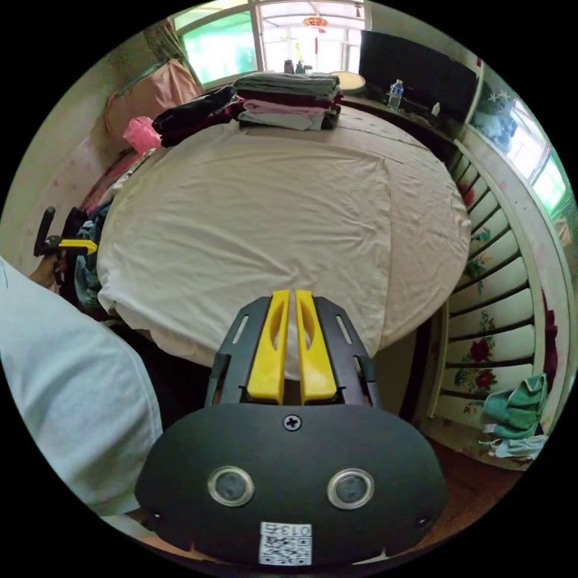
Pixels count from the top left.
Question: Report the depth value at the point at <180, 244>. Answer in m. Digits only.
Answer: 0.308

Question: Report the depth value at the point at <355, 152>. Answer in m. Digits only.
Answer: 0.402

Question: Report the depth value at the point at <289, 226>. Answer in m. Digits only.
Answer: 0.308

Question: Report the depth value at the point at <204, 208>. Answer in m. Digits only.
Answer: 0.337

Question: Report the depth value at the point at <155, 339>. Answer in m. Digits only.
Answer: 0.254

